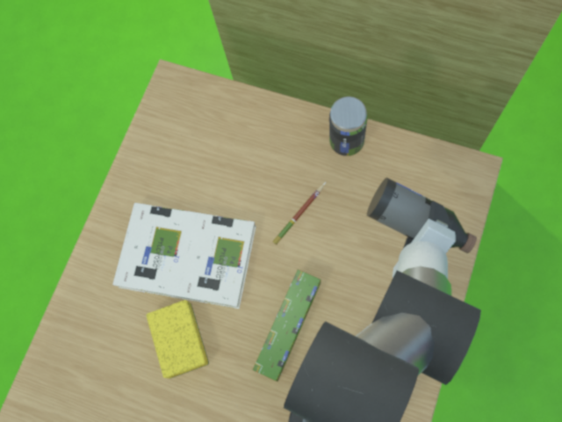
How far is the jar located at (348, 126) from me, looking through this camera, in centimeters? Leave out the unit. 104.5
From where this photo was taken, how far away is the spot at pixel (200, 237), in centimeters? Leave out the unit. 110.6
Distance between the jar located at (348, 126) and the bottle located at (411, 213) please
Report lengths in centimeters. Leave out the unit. 21.8
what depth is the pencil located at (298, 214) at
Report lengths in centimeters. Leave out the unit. 112.4
